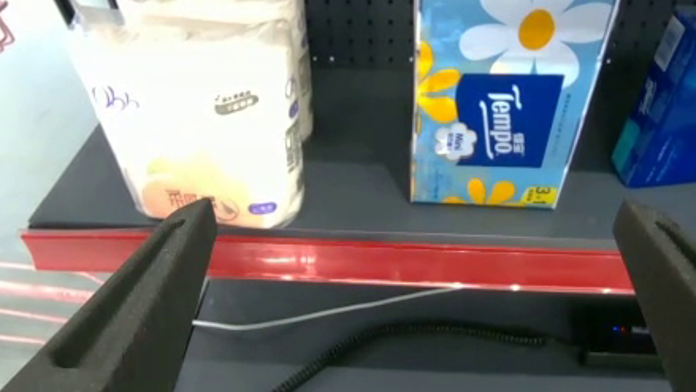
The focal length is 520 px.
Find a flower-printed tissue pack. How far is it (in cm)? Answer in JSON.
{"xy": [517, 5], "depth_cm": 35.0}
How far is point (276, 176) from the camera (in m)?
0.435
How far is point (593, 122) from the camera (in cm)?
56.5
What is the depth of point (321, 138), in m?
0.553
